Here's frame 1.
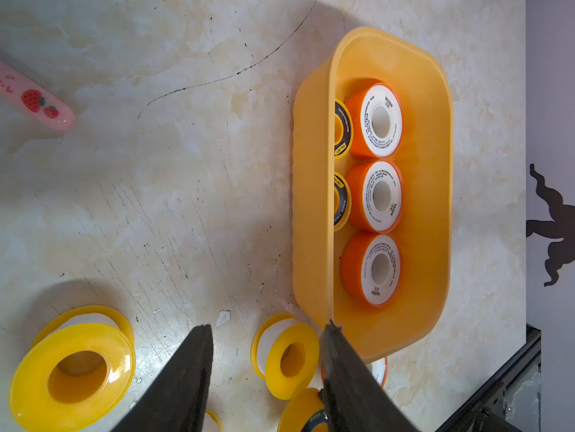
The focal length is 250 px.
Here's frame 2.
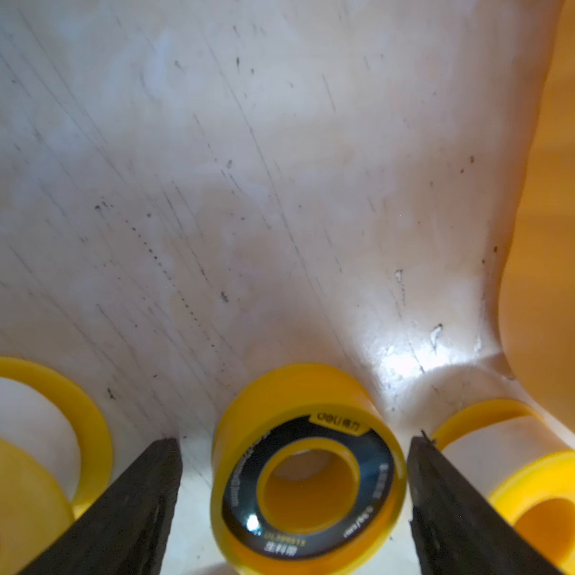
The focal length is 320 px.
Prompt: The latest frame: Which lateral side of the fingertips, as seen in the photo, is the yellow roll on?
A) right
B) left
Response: A

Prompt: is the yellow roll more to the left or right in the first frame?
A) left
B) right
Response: A

